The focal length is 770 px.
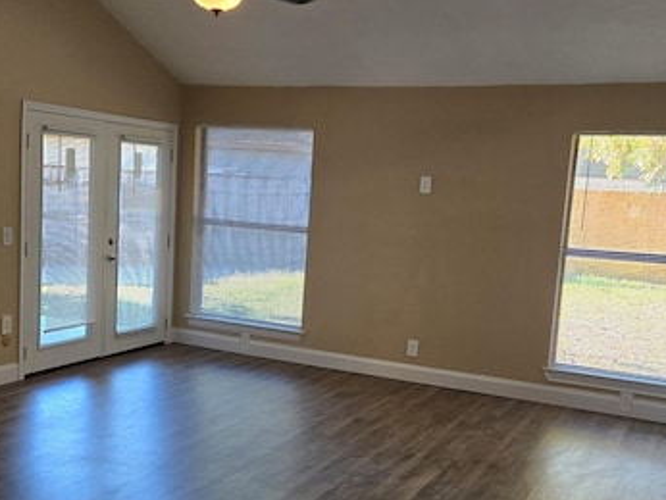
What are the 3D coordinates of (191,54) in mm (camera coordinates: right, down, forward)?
(-1190, -1630, 6529)

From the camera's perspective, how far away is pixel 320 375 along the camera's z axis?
644 cm

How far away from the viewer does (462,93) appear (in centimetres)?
608

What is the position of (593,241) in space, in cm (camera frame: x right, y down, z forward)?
(191, -6, 579)

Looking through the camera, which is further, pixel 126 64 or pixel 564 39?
pixel 126 64

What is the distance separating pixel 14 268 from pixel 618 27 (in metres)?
4.41

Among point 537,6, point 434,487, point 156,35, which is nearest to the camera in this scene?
point 434,487

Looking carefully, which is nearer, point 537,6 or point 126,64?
point 537,6

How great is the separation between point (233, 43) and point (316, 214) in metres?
1.55

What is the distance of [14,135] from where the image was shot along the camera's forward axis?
5.41 m

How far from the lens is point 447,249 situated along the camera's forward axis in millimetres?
6203

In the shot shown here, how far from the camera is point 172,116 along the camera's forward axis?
7008mm

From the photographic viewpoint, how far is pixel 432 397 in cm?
598

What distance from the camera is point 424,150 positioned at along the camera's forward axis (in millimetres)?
6245

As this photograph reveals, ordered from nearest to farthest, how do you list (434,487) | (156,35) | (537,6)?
1. (434,487)
2. (537,6)
3. (156,35)

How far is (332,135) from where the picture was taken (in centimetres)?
655

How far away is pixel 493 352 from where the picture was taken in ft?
20.0

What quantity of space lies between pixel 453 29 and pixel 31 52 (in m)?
2.95

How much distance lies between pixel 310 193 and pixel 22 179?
2361mm

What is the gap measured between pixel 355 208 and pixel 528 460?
265cm

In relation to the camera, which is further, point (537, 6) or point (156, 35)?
point (156, 35)

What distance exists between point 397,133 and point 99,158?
2.41 m

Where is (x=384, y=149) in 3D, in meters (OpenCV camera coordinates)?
(0.41, -0.82, 6.38)
